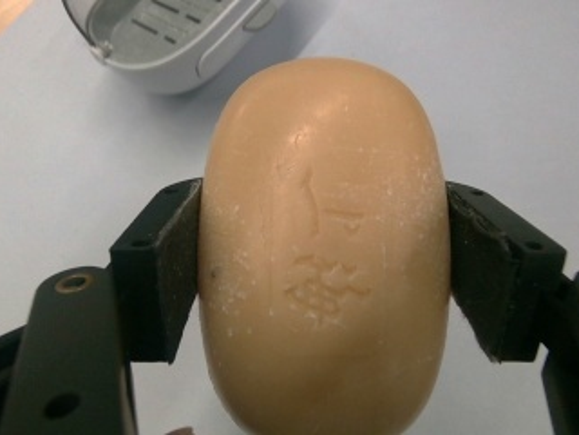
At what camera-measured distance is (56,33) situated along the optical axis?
0.256 m

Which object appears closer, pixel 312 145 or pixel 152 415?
pixel 312 145

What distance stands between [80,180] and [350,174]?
0.196 meters

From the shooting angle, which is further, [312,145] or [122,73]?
[122,73]

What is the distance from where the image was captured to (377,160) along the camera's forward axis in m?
0.085

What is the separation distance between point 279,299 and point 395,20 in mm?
219

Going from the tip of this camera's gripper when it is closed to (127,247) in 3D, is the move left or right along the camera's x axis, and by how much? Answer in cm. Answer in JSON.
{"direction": "left", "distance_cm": 3.6}

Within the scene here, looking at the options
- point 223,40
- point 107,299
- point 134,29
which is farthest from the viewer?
point 134,29

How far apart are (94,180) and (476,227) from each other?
0.209 meters

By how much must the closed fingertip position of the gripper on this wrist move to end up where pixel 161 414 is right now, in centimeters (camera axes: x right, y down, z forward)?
(-6.9, 10.1, 8.4)

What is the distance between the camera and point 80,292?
2.74 inches

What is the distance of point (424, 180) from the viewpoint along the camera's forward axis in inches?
3.45

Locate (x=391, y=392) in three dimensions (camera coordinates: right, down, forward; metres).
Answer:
(0.021, 0.036, 0.079)

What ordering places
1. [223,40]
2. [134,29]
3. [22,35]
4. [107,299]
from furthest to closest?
[22,35], [134,29], [223,40], [107,299]

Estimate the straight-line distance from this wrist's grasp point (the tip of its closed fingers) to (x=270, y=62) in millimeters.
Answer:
158

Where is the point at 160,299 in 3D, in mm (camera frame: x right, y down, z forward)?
(-25, 16, 75)

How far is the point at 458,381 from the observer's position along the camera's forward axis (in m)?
0.185

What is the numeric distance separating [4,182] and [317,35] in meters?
0.205

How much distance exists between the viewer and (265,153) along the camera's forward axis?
0.281 feet

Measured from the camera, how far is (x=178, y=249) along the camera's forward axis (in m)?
0.083

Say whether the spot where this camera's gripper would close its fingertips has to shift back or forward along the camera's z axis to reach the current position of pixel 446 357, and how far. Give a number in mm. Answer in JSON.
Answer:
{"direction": "forward", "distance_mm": 81}

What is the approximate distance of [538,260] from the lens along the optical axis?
70 mm

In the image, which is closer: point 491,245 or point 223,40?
point 491,245

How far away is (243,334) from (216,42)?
0.154 meters

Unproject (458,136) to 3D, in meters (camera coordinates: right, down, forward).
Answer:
(0.093, -0.044, 0.215)

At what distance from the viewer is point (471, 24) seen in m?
0.232

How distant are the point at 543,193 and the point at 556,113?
1.89 inches
